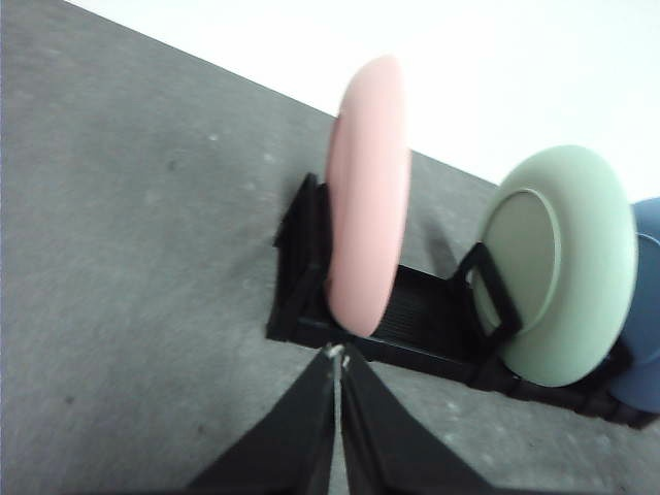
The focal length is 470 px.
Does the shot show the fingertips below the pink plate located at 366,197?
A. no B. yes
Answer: B. yes
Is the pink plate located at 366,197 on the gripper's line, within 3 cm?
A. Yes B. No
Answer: A. Yes
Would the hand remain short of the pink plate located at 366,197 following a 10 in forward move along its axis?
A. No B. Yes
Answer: A. No
